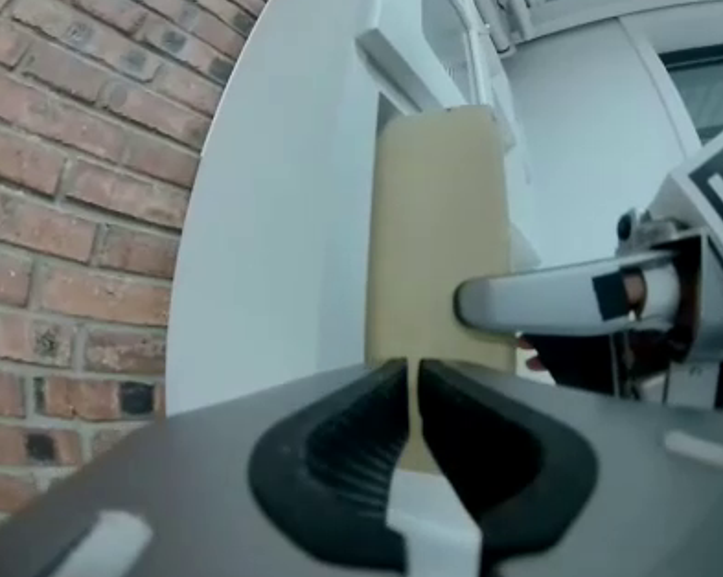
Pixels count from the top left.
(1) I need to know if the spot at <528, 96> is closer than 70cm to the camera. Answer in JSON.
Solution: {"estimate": false}
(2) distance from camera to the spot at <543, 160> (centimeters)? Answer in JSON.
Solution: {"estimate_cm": 105.6}
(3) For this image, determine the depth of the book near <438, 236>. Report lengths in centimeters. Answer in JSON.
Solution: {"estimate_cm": 14.5}
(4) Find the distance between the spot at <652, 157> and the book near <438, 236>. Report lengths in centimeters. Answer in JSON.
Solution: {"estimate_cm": 147.6}
